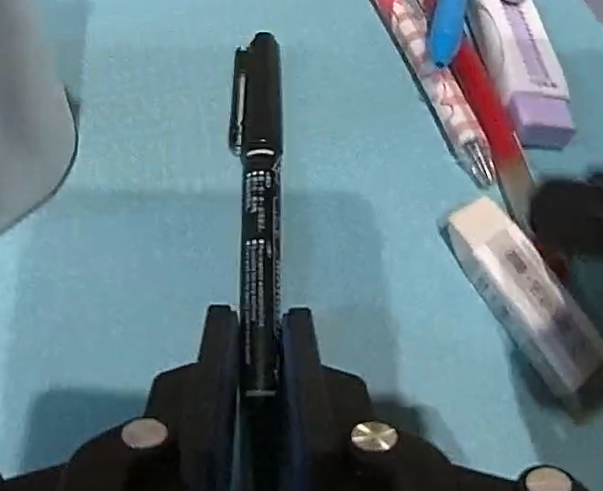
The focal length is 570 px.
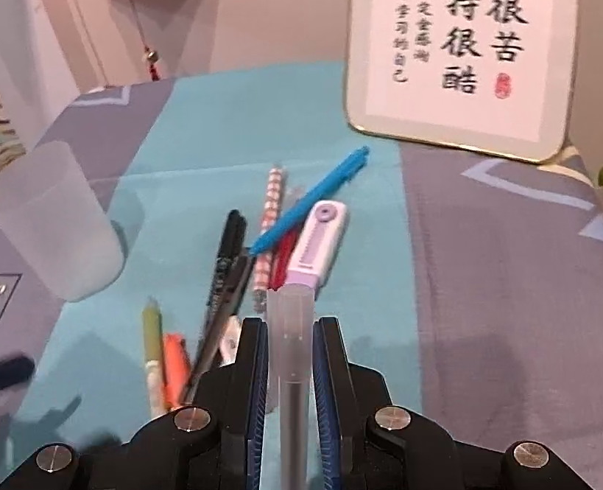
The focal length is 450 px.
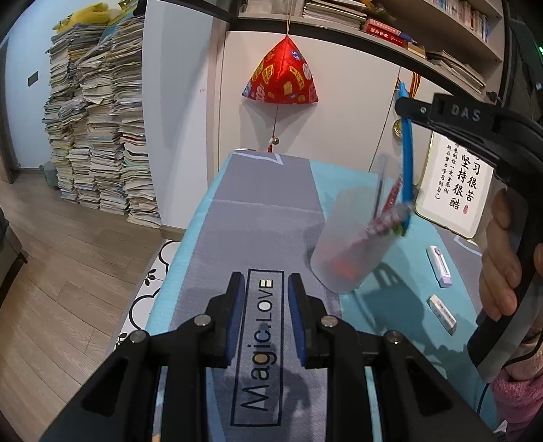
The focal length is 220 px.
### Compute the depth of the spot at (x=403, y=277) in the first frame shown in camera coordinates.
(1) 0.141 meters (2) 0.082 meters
1

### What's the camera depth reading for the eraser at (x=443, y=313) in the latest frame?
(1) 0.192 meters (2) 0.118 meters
1

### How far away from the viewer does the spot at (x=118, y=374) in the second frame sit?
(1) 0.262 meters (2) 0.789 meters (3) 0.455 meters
1

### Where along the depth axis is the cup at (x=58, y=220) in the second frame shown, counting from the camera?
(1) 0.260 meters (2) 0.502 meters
1

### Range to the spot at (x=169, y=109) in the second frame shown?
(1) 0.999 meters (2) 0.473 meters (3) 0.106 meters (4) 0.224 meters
2

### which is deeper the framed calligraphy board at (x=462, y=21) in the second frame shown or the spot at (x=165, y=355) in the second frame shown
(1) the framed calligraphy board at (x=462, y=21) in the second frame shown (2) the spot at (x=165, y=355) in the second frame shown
1

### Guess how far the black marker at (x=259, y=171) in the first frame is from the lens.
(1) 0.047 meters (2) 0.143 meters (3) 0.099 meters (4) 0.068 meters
2

